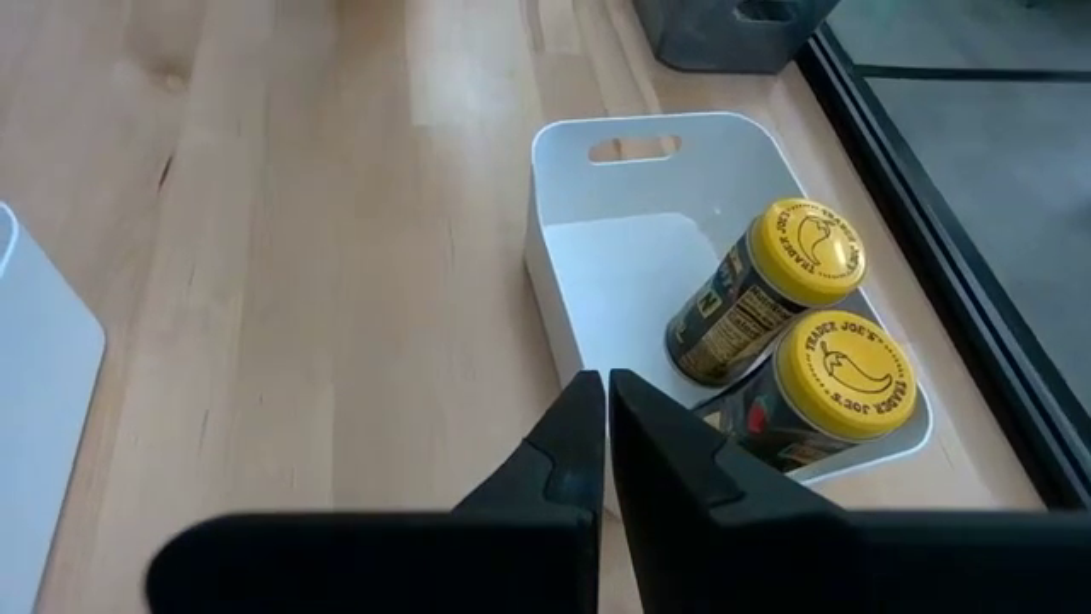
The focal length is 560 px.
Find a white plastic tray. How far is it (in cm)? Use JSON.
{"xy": [638, 220], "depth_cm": 35.7}
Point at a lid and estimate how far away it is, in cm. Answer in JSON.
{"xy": [846, 381], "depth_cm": 19.6}
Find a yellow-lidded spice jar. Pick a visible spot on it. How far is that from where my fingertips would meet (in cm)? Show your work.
Where the fingertips would meet: pixel (598, 400), depth ≈ 10.9 cm
Yellow-lidded spice jar: pixel (793, 265), depth ≈ 21.9 cm
Forward = object depth - fingertip depth = 21.9 - 10.9 = 11.0 cm
Right of the fingertips ≈ 8.8 cm
Down from the fingertips ≈ -3.5 cm
Straight-line distance = sqrt(forward^2 + right^2 + down^2) = sqrt(11.0^2 + 8.8^2 + (-3.5)^2) = 14.5 cm
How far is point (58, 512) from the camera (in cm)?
23.1
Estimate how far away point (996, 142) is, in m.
1.994
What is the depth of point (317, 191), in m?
0.335
